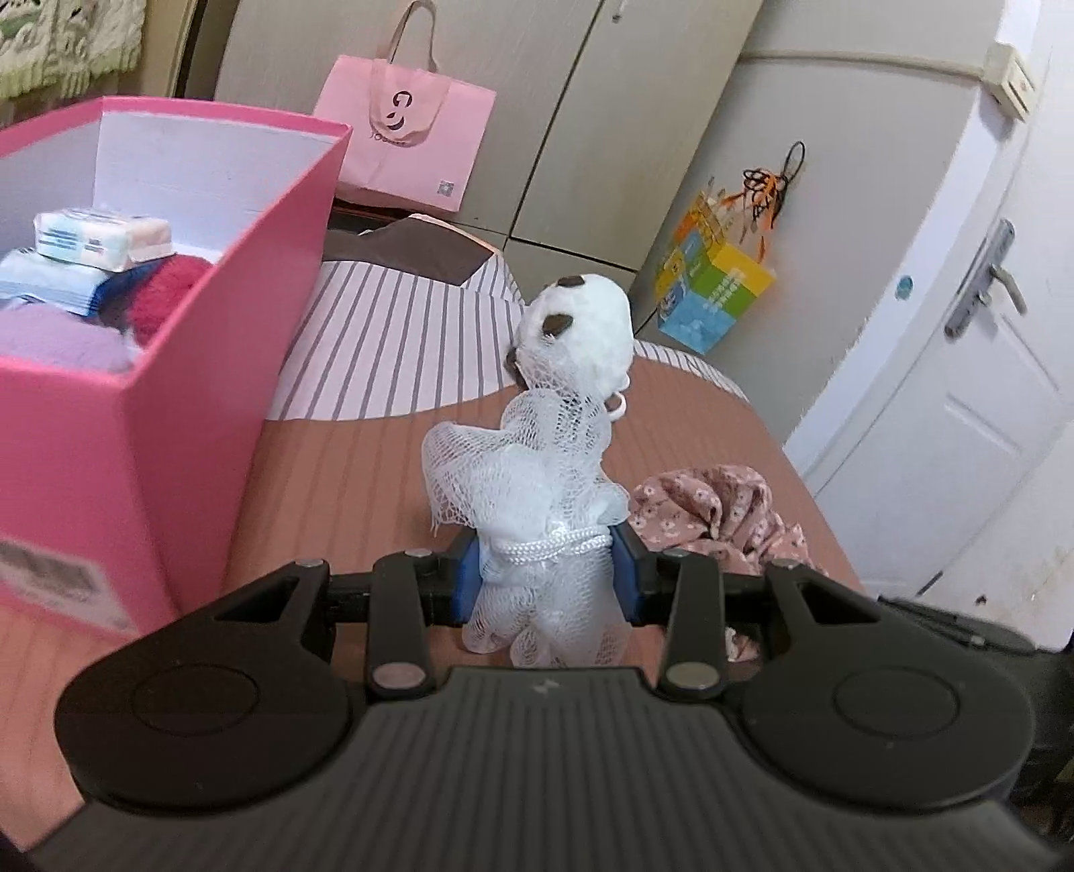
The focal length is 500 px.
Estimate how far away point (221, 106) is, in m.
0.229
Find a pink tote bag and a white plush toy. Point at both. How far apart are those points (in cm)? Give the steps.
Pink tote bag: pixel (419, 122), depth ≈ 76.7 cm
White plush toy: pixel (583, 313), depth ≈ 28.6 cm
Gap across the image ≈ 52.5 cm
Depth gap = 76.7 − 28.6 = 48.1 cm
Straight-line distance = √(gap across the image² + depth gap²) = √(52.5² + 48.1²) = 71.2 cm
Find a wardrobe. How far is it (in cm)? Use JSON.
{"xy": [605, 89], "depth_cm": 89.2}
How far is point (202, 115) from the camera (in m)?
0.227
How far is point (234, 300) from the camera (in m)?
0.109
